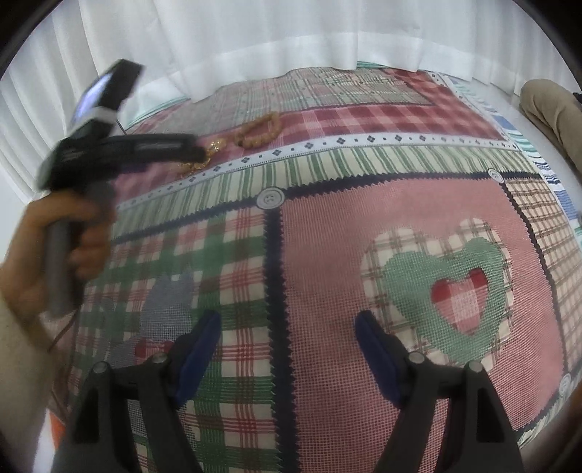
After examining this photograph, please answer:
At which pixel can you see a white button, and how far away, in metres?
[270,198], 0.181 metres

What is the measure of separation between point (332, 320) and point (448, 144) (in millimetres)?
236

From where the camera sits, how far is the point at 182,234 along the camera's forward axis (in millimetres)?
183

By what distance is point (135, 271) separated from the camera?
175mm

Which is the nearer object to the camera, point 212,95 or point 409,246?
point 409,246

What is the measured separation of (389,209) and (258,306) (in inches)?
4.56

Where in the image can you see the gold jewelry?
[209, 155]

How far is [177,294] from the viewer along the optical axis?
15.3 cm

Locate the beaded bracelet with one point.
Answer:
[258, 129]

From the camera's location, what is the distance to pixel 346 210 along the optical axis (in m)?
0.160

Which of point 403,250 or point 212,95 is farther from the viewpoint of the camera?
point 212,95

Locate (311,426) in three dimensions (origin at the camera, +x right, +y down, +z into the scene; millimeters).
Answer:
(13, 96, 94)

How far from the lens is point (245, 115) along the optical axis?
0.289 metres

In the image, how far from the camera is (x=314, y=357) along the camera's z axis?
0.116m

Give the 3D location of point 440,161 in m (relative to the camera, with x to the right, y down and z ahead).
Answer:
(0.154, -0.090, 0.172)

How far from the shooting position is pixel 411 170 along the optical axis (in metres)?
0.170

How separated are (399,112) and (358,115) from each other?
6.3cm

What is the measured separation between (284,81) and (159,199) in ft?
1.086

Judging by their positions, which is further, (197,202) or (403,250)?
(197,202)

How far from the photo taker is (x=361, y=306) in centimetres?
12.4
